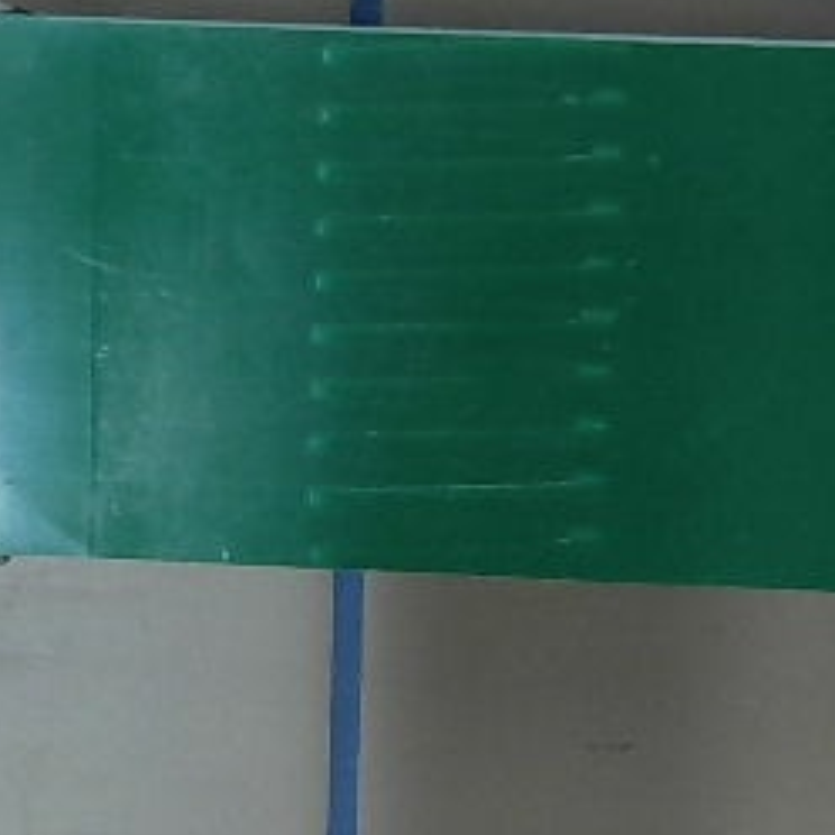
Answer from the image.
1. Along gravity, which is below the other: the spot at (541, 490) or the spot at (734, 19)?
the spot at (734, 19)
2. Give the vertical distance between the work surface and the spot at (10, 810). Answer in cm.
about 0 cm
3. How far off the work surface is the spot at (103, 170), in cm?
about 7 cm
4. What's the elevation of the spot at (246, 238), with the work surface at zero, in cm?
about 7 cm
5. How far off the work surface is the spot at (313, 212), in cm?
about 7 cm
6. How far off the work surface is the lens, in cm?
about 49 cm
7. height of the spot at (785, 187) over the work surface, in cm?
about 7 cm
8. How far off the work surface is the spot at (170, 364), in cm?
about 7 cm
